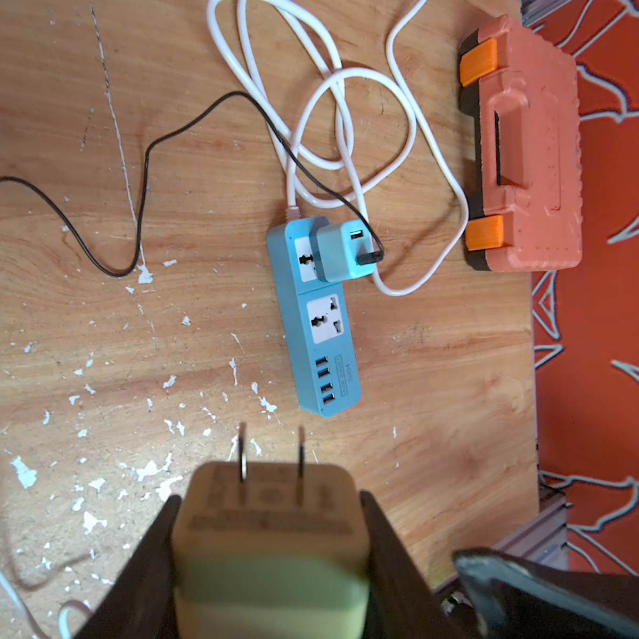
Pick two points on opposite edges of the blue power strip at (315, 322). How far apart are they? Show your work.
True span ~ 15.8 cm
Opposite edges: (296, 220), (334, 415)
Span in the image = sqrt((334 - 296)**2 + (415 - 220)**2) = 199 px
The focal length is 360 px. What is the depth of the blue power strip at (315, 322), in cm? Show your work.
Distance = focal length * true span / span in the image = 360 * 15.8 / 199 = 28.6 cm
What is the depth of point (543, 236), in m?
0.43
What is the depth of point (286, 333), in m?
0.32
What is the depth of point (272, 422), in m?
0.32
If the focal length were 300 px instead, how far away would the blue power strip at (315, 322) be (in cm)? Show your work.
Distance = focal length * true span / span in the image = 300 * 15.8 / 199 = 23.8 cm
